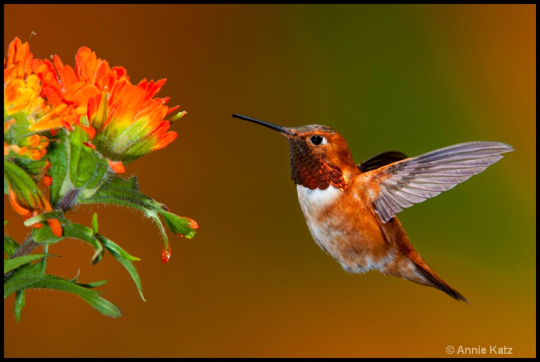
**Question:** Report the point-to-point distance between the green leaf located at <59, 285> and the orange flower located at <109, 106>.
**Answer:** 4.5 cm

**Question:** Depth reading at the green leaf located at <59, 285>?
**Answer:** 20.1 cm

